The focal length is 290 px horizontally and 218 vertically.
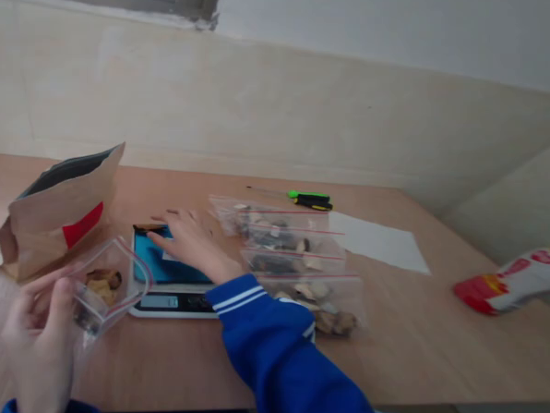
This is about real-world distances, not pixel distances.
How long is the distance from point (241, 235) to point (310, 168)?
367 mm

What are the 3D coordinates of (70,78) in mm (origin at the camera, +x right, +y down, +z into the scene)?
(-331, -286, 391)

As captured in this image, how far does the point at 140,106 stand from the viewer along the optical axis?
479 mm

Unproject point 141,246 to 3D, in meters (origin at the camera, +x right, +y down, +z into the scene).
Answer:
(-0.191, 0.082, 0.414)

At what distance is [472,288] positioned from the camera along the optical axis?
62.1 cm

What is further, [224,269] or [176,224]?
[176,224]

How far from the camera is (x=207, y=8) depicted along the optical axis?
0.403 meters

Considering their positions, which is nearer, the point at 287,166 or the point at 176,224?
the point at 176,224

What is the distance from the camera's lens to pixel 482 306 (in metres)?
0.613

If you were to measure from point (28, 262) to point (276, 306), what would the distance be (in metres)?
0.290

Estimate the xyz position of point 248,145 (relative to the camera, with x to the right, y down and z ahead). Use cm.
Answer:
(-5.3, -17.6, 65.0)

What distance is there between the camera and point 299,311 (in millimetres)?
344

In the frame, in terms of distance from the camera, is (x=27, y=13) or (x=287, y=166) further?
(x=287, y=166)

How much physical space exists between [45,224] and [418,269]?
0.628m

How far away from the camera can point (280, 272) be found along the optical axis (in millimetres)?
482

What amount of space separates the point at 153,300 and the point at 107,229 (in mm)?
169

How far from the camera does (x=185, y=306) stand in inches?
15.50

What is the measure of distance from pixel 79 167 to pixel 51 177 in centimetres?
3.0

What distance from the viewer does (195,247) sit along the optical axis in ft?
1.167

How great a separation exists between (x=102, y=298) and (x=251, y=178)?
1.687 ft

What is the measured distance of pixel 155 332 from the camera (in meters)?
0.359
